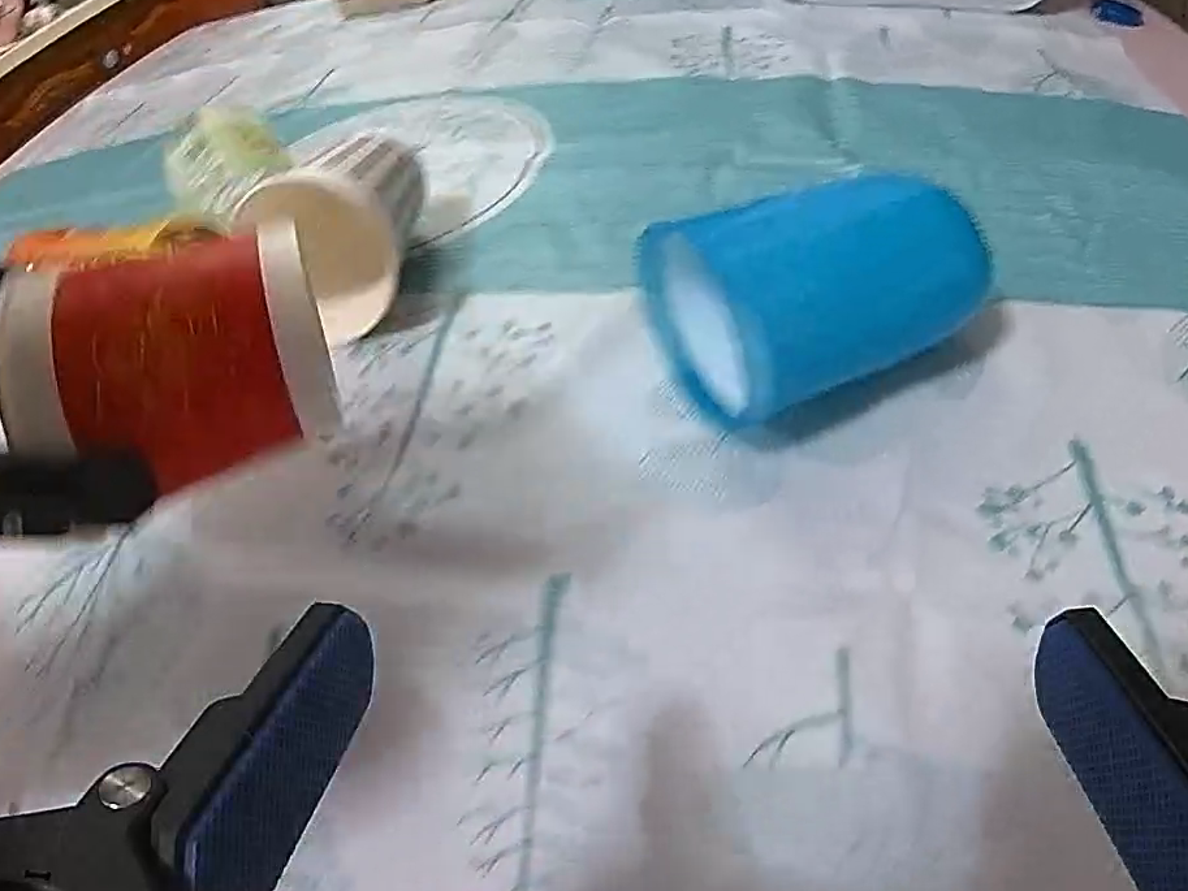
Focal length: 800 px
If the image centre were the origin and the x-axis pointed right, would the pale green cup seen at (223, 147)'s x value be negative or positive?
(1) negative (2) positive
1
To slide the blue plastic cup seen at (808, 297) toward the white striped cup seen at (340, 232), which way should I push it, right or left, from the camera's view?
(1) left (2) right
1
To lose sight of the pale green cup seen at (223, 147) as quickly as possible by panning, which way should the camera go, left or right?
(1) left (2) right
2
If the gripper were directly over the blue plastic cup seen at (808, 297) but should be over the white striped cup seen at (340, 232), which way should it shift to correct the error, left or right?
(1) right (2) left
2
